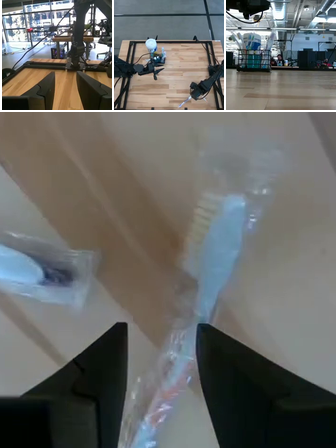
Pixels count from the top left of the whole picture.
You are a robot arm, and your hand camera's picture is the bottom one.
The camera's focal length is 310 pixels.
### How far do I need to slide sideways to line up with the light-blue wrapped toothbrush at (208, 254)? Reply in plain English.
Best guess: 1.8 cm to the right.

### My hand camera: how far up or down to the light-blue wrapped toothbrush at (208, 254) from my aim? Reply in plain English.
Jog 2.5 cm up.

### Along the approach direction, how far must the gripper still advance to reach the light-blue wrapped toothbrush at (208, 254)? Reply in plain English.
1.6 cm ahead.

